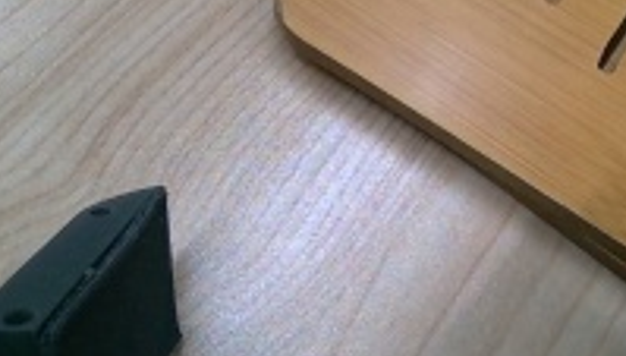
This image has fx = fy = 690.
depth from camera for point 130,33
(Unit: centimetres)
12.8 cm
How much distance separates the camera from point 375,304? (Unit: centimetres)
10.7 cm
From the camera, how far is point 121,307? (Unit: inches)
3.1 in
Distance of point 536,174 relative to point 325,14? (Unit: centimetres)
4.5 cm
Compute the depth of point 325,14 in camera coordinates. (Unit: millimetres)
120 mm
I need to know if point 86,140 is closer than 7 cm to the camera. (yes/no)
no
